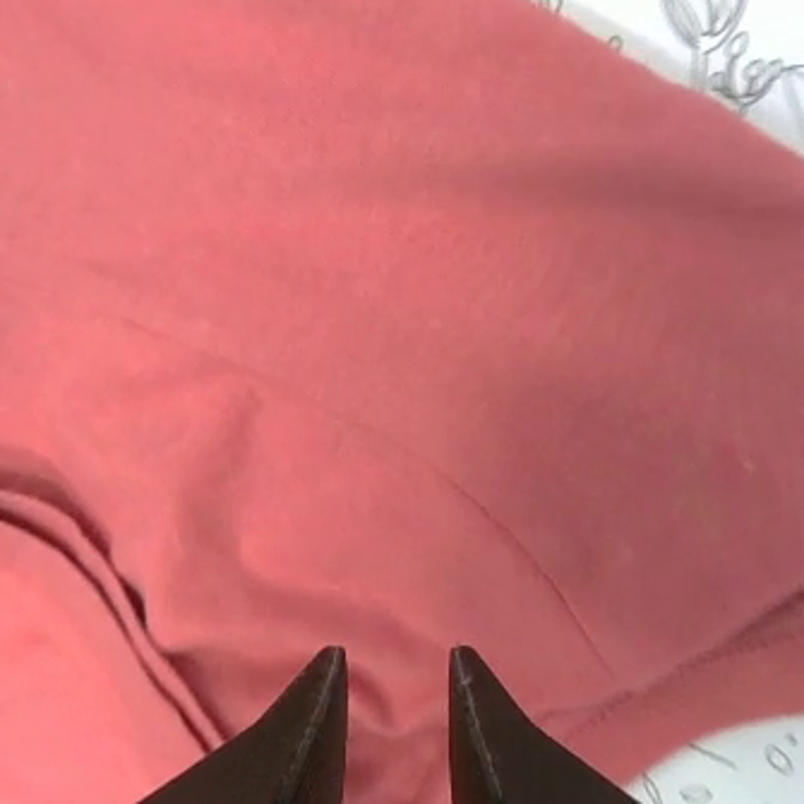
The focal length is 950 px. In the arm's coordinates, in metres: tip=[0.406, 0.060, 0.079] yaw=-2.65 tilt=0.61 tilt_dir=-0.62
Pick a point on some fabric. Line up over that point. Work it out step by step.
Fabric: at (133, 332)
Where the gripper would land: (485, 542)
Error right in the picture ≈ -0.086 m
Error up in the picture ≈ 0.041 m
Picture right, in the arm's axes = (cos(yaw), sin(yaw)) = (cos(-2.65), sin(-2.65)) = (-0.882, -0.472)
Picture up, in the arm's axes = (-sin(yaw), cos(yaw)) = (0.472, -0.882)
Move = error right × picture right + error up × picture up = -0.086 × (-0.882, -0.472) + 0.041 × (0.472, -0.882) = (0.095, 0.004) m
Goal = tip + move = (0.406, 0.060) + (0.095, 0.004) = (0.501, 0.064) m
Length of the move = √(0.095² + 0.004²) = 0.095 m
Lined up to begin with (within 0.02 m)? 0.095 ≥ 0.02, so no
